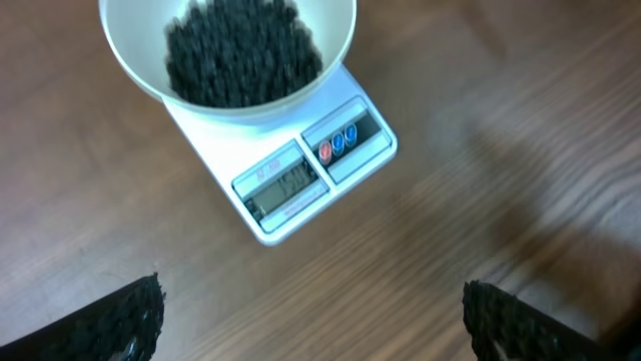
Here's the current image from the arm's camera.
Camera frame vertical offset sign from the gripper's centerline for the bowl seen at <342, 49>	up
the scale seen at <310, 170> distance from fingertips (m)	0.193
the bowl seen at <342, 49> horizontal offset from tool tip (m; use signs: + is right)	0.014
the bowl seen at <342, 49> distance along gripper axis (m)	0.154
